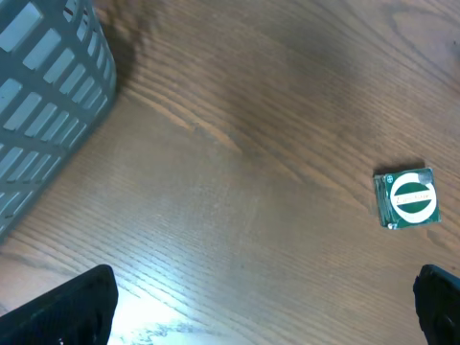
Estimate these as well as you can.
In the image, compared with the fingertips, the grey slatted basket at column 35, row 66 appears higher.
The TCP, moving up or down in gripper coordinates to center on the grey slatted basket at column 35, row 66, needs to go 5.0cm up.
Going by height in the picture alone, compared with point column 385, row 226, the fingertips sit lower.
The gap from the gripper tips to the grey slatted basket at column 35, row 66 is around 17.6cm.
